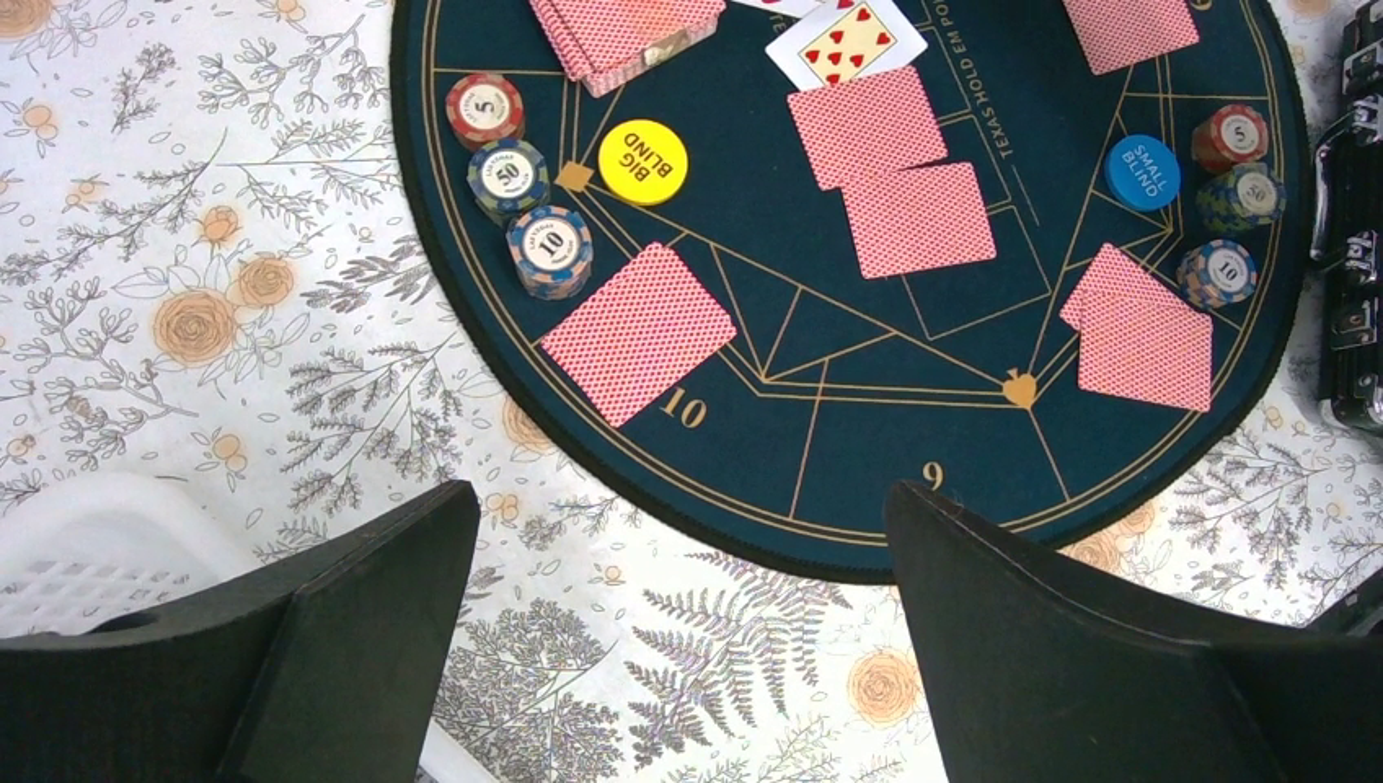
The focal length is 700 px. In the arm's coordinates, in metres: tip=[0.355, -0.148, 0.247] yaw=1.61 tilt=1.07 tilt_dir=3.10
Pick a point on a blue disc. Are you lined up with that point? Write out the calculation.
Blue disc: pixel (1140, 167)
Spot straight below the gripper: (629, 514)
Error right in the picture: about 0.322 m
Error up in the picture: about 0.220 m
Picture right, in the arm's axes = (cos(yaw), sin(yaw)) = (cos(1.61), sin(1.61)) = (-0.039, 0.999)
Picture up, in the arm's axes = (-sin(yaw), cos(yaw)) = (-0.999, -0.039)
Move = error right * picture right + error up * picture up = 0.322 * (-0.039, 0.999) + 0.220 * (-0.999, -0.039) = (-0.232, 0.313) m
Goal = tip + move = (0.355, -0.148) + (-0.232, 0.313) = (0.123, 0.165) m
Distance to move = sqrt((-0.232)^2 + 0.313^2) = 0.390 m
Lined up (within 0.02 m)? 0.390 >= 0.02, so no
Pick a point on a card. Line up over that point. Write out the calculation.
Card: pixel (649, 325)
Spot straight below the gripper: (629, 514)
Error right in the picture: about 0.010 m
Error up in the picture: about 0.103 m
Picture right, in the arm's axes = (cos(yaw), sin(yaw)) = (cos(1.61), sin(1.61)) = (-0.039, 0.999)
Picture up, in the arm's axes = (-sin(yaw), cos(yaw)) = (-0.999, -0.039)
Move = error right * picture right + error up * picture up = 0.010 * (-0.039, 0.999) + 0.103 * (-0.999, -0.039) = (-0.103, 0.006) m
Goal = tip + move = (0.355, -0.148) + (-0.103, 0.006) = (0.252, -0.142) m
Distance to move = sqrt((-0.103)^2 + 0.006^2) = 0.103 m
Lined up before the move (within 0.02 m)? 0.103 >= 0.02, so no
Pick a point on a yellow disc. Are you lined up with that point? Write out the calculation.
Yellow disc: pixel (641, 155)
Spot straight below the gripper: (629, 514)
Error right in the picture: about 0.003 m
Error up in the picture: about 0.201 m
Picture right, in the arm's axes = (cos(yaw), sin(yaw)) = (cos(1.61), sin(1.61)) = (-0.039, 0.999)
Picture up, in the arm's axes = (-sin(yaw), cos(yaw)) = (-0.999, -0.039)
Move = error right * picture right + error up * picture up = 0.003 * (-0.039, 0.999) + 0.201 * (-0.999, -0.039) = (-0.201, -0.005) m
Goal = tip + move = (0.355, -0.148) + (-0.201, -0.005) = (0.154, -0.153) m
Distance to move = sqrt((-0.201)^2 + (-0.005)^2) = 0.201 m
Lined up (within 0.02 m)? 0.201 >= 0.02, so no
